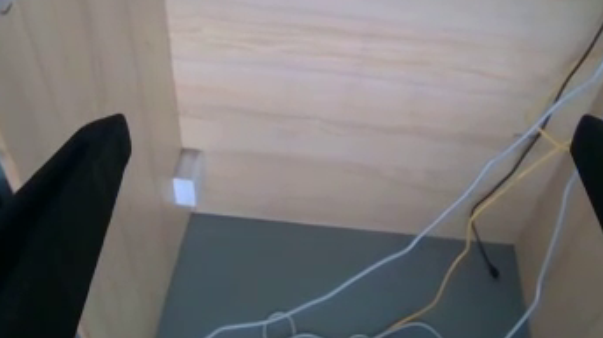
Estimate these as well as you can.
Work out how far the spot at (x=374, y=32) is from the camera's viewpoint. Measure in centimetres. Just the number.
97.6
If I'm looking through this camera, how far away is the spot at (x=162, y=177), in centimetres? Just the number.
107.7
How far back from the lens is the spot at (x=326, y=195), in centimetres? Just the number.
128.5
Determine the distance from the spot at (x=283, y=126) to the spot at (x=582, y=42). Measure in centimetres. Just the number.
53.4
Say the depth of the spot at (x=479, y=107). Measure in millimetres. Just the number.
1076
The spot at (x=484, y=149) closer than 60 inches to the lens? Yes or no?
Yes.
